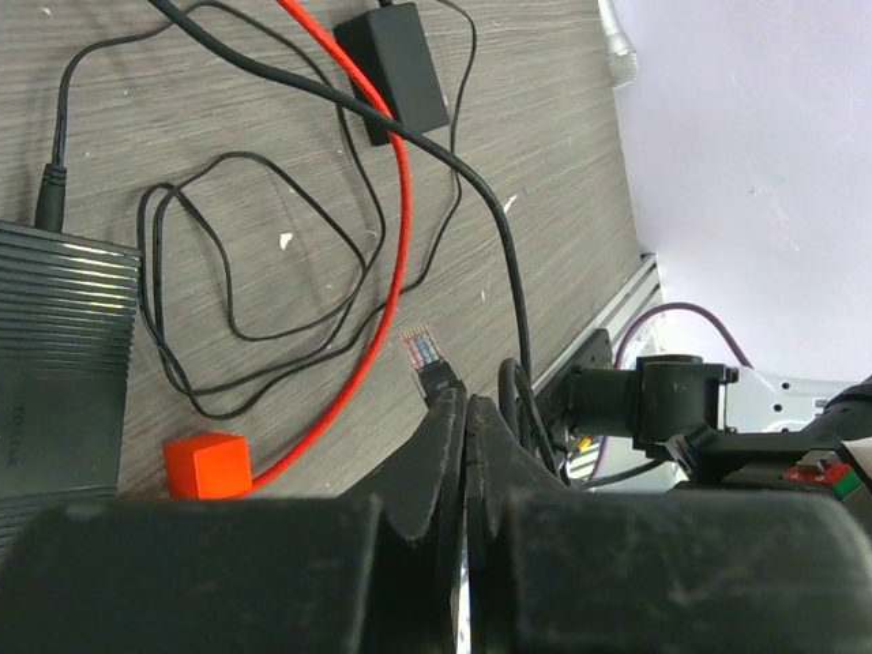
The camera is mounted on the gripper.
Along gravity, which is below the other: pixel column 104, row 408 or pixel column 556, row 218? Pixel column 556, row 218.
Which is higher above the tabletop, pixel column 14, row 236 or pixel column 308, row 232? Pixel column 14, row 236.
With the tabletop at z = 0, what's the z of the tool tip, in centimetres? 16.9 centimetres.
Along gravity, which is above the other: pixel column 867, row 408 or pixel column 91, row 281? Pixel column 867, row 408.
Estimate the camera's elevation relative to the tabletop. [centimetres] 25.7 centimetres.
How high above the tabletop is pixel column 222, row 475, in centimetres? 2.6 centimetres.
